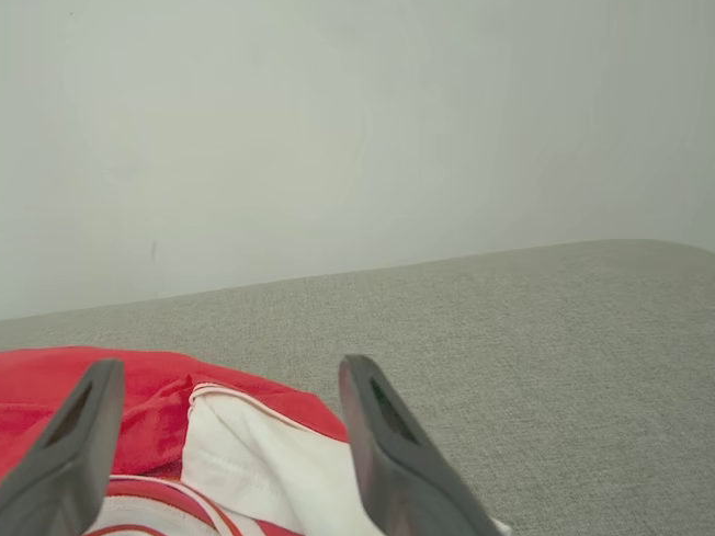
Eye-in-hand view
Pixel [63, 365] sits 11.0 inches from the camera.
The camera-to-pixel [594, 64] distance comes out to 24.5 inches.
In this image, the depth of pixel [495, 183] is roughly 25.5 inches.
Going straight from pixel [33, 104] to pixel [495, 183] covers 19.7 inches.
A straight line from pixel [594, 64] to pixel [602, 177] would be 4.6 inches long.
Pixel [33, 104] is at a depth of 21.3 inches.
